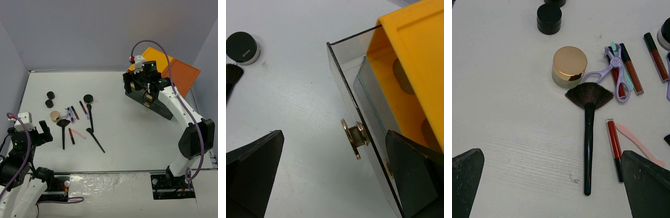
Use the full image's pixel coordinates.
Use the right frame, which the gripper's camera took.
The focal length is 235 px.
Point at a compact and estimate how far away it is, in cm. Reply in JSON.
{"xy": [568, 65], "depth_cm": 37.0}
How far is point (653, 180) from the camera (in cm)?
9.9
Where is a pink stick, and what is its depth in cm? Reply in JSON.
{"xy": [639, 146], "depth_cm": 38.4}
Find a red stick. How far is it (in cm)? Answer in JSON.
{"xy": [613, 141], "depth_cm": 37.7}
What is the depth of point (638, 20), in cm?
46.3
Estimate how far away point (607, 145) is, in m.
0.383
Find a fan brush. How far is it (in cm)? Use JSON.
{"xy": [589, 118], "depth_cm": 38.3}
